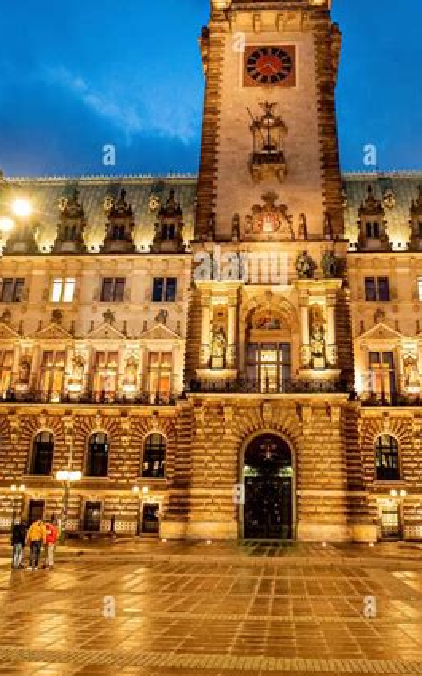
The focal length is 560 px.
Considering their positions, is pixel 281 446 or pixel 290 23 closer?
pixel 281 446

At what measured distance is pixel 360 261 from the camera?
3415cm

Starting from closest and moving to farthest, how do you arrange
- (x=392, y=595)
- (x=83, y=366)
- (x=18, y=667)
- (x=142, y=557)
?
(x=18, y=667) < (x=392, y=595) < (x=142, y=557) < (x=83, y=366)

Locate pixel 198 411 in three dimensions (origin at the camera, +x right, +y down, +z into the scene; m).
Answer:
(-0.60, 3.63, 28.31)

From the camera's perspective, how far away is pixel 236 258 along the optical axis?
30.4m

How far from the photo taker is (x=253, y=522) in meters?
27.9

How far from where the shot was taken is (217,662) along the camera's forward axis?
23.5 feet

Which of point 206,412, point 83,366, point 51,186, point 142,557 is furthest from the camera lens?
point 51,186

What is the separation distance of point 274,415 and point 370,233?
48.4 feet

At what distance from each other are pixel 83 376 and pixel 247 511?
12525mm

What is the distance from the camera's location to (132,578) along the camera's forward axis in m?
15.0

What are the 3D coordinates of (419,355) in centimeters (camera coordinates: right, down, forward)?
(1220, 99, 3202)

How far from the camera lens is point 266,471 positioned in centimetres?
2822

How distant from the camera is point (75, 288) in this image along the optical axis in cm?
3586

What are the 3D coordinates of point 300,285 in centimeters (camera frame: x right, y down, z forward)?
(471, -280, 2895)

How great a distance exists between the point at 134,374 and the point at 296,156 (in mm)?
15927

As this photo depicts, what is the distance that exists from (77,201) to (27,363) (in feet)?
40.2

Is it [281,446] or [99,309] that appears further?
[99,309]

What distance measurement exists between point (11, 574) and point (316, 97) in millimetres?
29588

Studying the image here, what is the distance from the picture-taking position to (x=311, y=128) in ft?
106

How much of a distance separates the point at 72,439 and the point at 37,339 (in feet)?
22.0

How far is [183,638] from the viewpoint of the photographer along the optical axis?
27.6 feet
